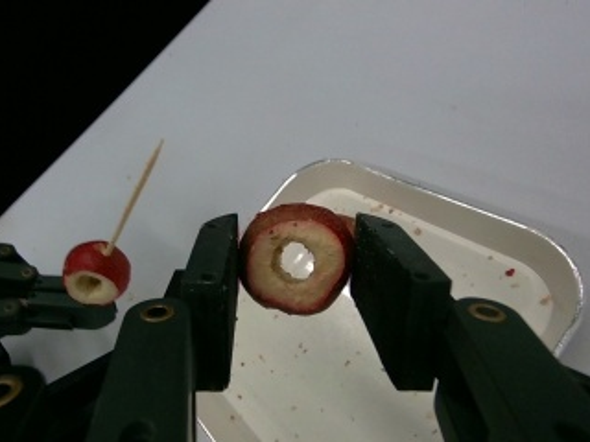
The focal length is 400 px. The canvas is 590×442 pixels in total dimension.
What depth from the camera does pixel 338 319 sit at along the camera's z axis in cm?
19.5

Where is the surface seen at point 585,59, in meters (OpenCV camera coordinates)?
(0.149, -0.083, 0.218)

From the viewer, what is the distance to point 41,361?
274 mm

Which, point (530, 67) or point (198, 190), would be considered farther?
point (198, 190)

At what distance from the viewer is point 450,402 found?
0.068 meters

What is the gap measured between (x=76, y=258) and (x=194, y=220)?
0.115 metres

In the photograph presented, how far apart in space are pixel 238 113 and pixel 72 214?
0.190 meters

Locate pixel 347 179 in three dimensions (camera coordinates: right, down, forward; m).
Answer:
(0.029, -0.024, 0.231)

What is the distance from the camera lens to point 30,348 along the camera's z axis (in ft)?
0.941

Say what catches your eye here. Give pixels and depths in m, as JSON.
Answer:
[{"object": "white tray", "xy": [519, 249], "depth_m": 0.172}, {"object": "cored red fruit slice", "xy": [295, 258], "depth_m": 0.225}]

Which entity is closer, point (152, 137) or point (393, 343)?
point (393, 343)

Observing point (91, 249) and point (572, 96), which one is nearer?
point (91, 249)

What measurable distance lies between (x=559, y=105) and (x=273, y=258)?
0.194 m

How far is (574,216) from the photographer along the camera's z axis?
17.9 centimetres

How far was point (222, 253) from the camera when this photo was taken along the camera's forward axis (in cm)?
8.0

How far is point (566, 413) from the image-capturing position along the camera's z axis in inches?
1.95

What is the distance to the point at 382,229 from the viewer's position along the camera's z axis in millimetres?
90

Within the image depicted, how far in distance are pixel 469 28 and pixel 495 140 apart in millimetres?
100
